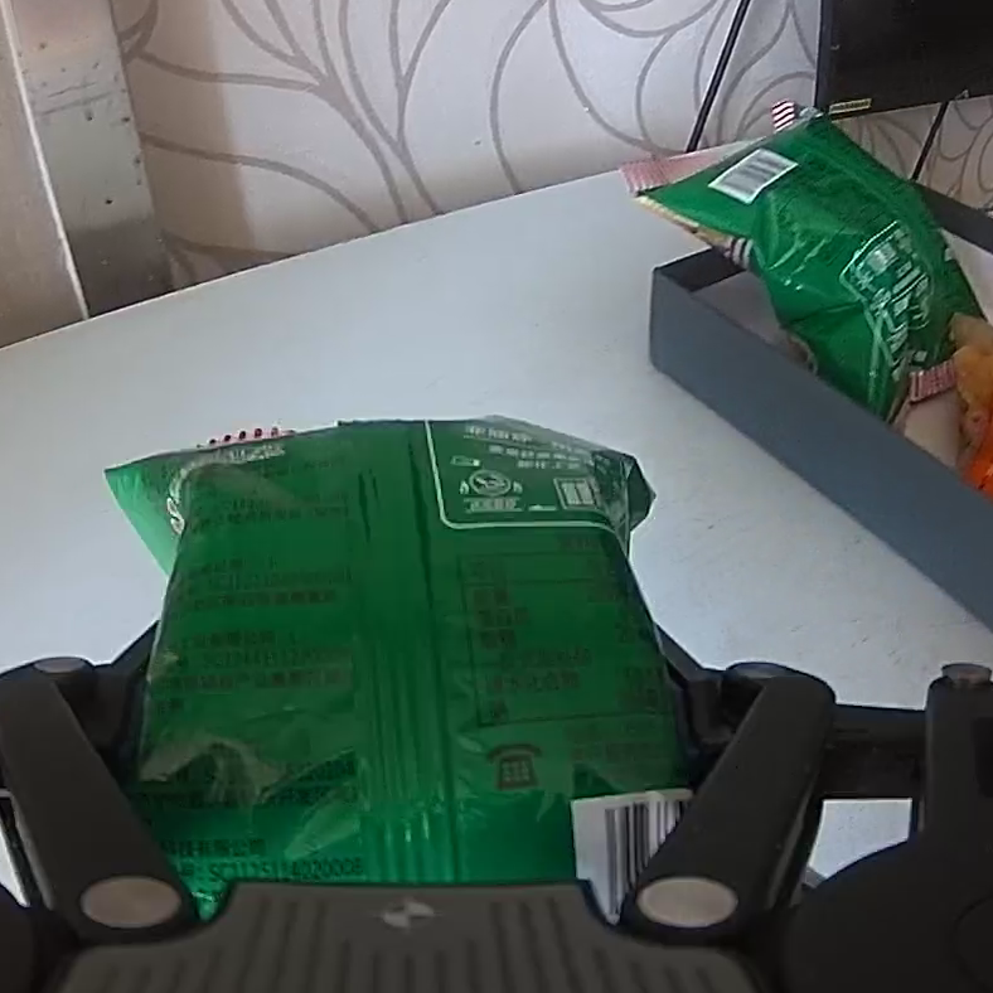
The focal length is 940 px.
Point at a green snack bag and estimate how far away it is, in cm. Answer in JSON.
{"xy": [410, 644], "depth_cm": 10.3}
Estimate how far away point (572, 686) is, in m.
0.10
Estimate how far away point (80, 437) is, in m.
0.35
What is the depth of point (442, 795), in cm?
9.1
